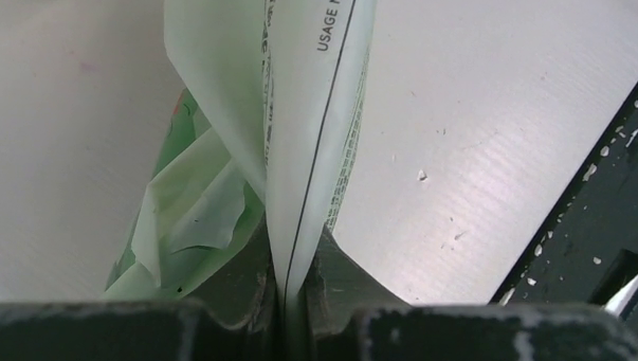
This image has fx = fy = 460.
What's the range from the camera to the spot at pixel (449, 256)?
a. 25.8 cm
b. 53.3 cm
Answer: a
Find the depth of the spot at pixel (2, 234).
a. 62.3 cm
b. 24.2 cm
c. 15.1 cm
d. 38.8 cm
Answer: b
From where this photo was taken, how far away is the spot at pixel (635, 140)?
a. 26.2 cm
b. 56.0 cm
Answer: a
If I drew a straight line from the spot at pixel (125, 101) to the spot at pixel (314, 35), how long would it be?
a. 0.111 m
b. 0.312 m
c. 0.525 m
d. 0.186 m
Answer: d
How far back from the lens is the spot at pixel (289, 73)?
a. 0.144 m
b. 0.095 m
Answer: b
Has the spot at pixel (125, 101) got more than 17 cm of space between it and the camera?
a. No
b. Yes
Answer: b
